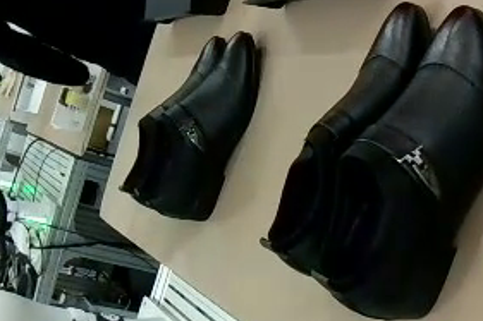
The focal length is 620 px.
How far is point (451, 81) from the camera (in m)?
0.472
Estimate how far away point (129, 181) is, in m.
0.890
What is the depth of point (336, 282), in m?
0.469
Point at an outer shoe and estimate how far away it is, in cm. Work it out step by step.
Location: (203, 126)
Edges: (163, 214), (237, 33)
Size in pixels = sqrt((237 - 163)^2 + (214 - 33)^2) = 196 px
Actual size: about 26.8 cm
Distance = focal length * actual size / size in pixels = 620 * 26.8 / 196 = 84.8 cm
